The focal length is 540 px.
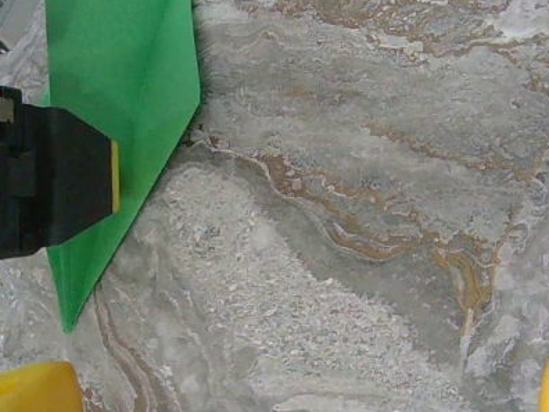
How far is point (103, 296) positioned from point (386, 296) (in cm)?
14.7

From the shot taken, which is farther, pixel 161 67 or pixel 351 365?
pixel 161 67

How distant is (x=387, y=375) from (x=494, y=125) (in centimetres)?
11.1

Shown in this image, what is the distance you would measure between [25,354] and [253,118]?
17.2 cm

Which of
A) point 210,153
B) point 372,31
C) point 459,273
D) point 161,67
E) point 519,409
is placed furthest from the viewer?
point 161,67

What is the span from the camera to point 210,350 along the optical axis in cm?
24.8

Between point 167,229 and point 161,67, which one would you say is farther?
point 161,67

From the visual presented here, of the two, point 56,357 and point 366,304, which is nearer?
point 366,304

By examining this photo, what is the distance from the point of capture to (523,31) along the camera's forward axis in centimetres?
22.5

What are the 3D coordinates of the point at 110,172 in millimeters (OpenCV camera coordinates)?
(-78, -16, 261)

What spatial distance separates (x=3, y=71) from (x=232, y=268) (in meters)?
0.237

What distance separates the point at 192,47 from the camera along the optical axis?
0.295 metres

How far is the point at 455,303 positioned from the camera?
0.681ft

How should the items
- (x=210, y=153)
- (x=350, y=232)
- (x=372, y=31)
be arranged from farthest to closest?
1. (x=210, y=153)
2. (x=372, y=31)
3. (x=350, y=232)

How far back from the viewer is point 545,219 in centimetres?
20.1

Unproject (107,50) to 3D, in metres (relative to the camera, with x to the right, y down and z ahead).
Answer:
(-0.091, -0.085, 0.296)

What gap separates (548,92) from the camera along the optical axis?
0.701 feet

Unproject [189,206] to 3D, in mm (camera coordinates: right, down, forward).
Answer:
(-43, 0, 276)

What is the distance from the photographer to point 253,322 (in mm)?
243

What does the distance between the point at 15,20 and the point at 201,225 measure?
0.123 m

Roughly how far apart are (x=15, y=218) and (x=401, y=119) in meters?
0.162

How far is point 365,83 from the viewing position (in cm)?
25.2

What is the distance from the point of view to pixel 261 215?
25.6 cm
